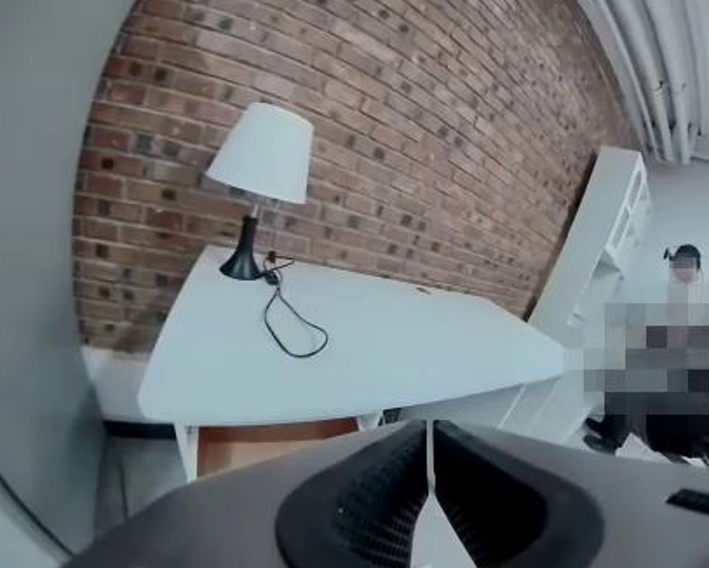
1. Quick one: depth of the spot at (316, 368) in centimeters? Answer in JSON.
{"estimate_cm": 40}
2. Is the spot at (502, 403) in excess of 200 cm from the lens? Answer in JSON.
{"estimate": false}
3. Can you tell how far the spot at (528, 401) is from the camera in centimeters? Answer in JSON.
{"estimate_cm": 89}
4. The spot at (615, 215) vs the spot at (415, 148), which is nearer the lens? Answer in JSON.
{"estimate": "spot at (415, 148)"}
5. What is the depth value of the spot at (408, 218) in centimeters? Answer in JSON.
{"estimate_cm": 96}
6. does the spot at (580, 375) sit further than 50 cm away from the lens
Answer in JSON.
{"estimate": true}
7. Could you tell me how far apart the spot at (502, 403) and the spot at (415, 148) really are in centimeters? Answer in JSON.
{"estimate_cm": 93}
